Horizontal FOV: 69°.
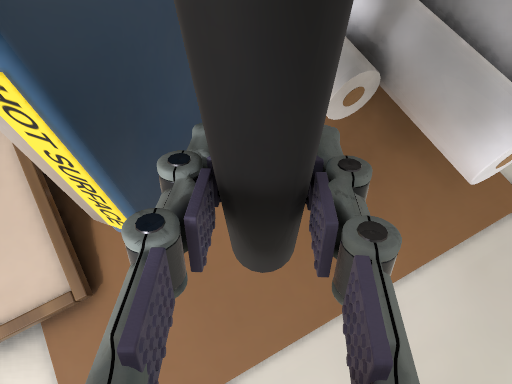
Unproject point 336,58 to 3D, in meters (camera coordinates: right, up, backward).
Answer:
(0.015, 0.025, -0.071)

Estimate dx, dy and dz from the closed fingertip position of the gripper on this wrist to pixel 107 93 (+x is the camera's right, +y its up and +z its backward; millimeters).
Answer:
(-59, 30, -1)

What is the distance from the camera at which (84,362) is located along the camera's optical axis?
1.318 ft

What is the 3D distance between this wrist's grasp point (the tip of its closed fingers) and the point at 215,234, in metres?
0.330

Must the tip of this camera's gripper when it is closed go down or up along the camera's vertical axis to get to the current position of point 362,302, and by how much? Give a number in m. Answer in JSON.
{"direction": "down", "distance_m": 0.031}

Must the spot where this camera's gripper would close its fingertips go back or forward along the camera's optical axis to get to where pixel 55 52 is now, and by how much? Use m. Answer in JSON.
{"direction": "back", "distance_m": 0.028}

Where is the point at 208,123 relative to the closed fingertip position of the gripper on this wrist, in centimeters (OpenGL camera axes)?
(-1.4, 0.8, 5.4)

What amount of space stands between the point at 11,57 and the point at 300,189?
0.087m

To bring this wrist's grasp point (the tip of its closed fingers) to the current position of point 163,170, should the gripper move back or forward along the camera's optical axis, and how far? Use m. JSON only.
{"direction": "back", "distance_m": 0.021}

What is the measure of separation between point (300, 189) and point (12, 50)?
0.285 feet

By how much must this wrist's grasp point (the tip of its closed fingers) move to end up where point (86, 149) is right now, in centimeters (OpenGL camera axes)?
(-6.7, 0.8, 0.0)

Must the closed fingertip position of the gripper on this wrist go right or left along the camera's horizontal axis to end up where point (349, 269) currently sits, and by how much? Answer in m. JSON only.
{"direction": "right", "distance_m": 0.021}

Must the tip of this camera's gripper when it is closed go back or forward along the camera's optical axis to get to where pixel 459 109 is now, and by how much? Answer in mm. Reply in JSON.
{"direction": "forward", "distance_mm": 215}

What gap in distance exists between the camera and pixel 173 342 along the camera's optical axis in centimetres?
40.9

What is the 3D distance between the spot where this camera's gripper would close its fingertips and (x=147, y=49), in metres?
0.074

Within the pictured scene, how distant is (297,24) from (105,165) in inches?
4.76

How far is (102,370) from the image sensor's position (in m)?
0.072

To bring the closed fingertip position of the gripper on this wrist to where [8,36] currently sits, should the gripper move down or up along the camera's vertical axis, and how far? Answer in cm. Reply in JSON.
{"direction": "up", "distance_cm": 3.2}

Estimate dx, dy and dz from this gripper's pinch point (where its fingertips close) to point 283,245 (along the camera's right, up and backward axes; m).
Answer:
(0.008, -0.029, -0.011)

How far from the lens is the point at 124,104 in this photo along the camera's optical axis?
0.504 ft
